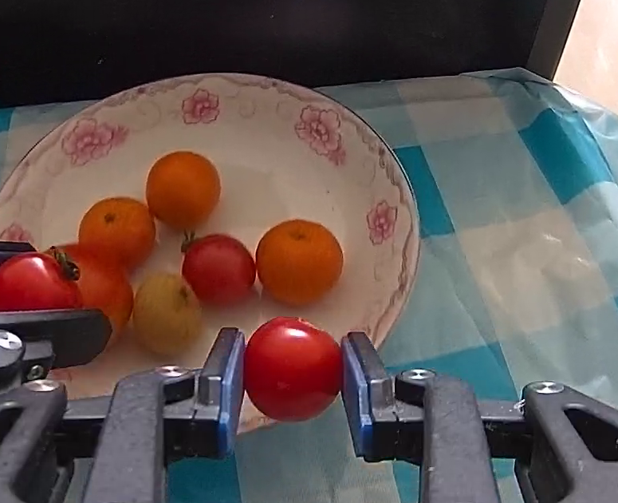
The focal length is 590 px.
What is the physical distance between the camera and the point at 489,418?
0.09 metres

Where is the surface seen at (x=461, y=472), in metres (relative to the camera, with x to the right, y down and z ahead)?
(0.019, 0.028, 0.071)

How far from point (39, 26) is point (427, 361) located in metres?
0.26

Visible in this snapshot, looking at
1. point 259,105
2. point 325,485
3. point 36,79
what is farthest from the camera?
point 36,79

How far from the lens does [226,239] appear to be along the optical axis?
231mm

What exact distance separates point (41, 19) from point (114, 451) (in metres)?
0.28

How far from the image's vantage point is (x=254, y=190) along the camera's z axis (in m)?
0.27

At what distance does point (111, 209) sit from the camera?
0.24m

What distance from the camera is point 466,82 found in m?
0.32

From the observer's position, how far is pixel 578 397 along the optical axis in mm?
89

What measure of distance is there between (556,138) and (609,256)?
75 mm

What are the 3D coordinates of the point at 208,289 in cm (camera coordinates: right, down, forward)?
(-3.8, 1.5, 22.5)

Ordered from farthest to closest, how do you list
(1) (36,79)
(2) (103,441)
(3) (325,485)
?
(1) (36,79), (3) (325,485), (2) (103,441)

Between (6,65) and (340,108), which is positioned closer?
(340,108)

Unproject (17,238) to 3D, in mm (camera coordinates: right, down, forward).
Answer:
(-127, -4, 238)

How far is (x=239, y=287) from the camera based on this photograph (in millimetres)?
227

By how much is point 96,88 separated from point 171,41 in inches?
2.20

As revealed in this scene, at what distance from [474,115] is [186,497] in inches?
9.32

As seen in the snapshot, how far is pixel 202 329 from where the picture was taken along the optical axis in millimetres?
231

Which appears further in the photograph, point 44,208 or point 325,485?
point 44,208

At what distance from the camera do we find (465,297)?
9.75 inches

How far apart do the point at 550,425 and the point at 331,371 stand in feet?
0.20

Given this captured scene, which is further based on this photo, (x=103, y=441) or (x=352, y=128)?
(x=352, y=128)
